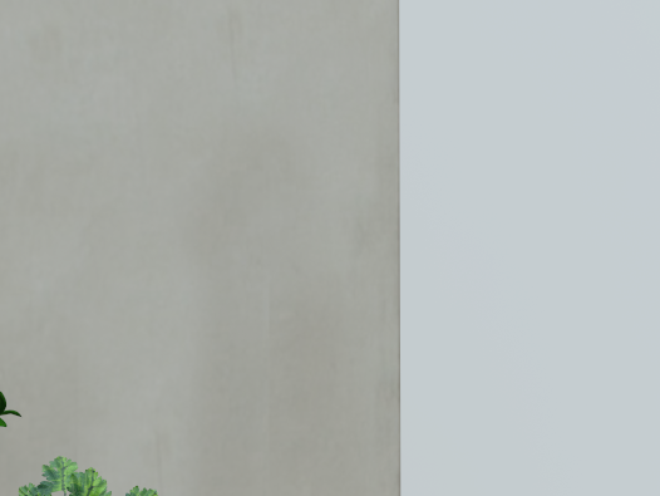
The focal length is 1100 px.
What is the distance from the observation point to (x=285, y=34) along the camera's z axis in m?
1.43

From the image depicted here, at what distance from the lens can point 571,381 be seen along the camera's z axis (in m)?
1.86

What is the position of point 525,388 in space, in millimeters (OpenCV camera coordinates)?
(312, 224, 1798)

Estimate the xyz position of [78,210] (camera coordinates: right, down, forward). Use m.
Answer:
(-0.29, -0.04, 1.28)

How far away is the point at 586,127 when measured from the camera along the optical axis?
1.87 meters

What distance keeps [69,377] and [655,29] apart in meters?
1.23

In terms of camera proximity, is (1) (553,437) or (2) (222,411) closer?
(2) (222,411)

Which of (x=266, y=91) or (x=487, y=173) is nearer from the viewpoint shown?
(x=266, y=91)

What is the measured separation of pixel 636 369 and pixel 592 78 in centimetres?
51

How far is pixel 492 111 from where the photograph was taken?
5.75 ft

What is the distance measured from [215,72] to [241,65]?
39mm

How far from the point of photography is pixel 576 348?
1.86 m

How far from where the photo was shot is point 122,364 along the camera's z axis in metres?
1.32

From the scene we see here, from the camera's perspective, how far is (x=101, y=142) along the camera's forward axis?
130 cm

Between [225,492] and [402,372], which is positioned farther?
[402,372]

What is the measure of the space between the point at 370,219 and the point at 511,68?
0.43m

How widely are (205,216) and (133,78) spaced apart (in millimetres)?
193

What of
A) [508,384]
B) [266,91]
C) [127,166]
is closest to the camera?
[127,166]

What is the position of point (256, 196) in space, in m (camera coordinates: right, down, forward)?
(-0.09, -0.07, 1.41)

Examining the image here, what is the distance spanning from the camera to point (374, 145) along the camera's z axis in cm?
152

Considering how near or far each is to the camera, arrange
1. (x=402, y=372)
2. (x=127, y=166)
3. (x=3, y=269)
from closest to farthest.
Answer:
(x=3, y=269)
(x=127, y=166)
(x=402, y=372)

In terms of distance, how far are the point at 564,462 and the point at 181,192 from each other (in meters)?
0.86

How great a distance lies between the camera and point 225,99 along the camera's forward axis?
1.39 meters
